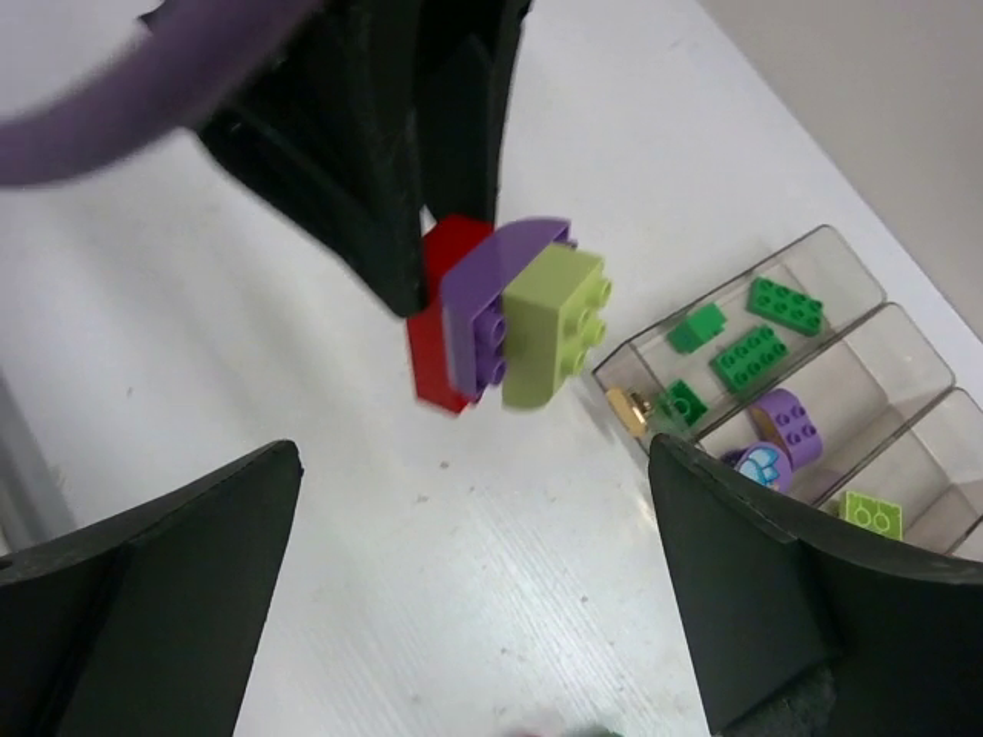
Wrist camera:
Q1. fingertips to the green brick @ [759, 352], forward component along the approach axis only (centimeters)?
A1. Close to 24.2 cm.

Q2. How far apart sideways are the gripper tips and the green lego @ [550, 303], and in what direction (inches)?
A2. Looks like 0.8 in right.

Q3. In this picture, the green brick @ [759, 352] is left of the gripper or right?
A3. Going by the photo, right.

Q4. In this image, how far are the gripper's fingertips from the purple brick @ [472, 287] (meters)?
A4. Approximately 0.053 m.

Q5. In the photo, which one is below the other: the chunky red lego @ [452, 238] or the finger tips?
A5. The finger tips appear below the chunky red lego @ [452, 238] in the photo.

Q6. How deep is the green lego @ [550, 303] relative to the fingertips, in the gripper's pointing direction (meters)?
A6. 0.045 m ahead.

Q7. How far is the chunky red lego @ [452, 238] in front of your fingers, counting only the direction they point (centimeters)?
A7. Around 8.2 cm forward.

